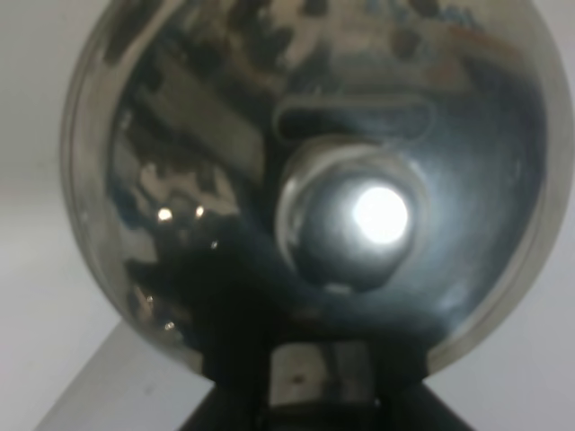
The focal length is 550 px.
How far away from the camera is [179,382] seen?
37.2cm

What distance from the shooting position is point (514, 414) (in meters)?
0.277

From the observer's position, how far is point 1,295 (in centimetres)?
25.4
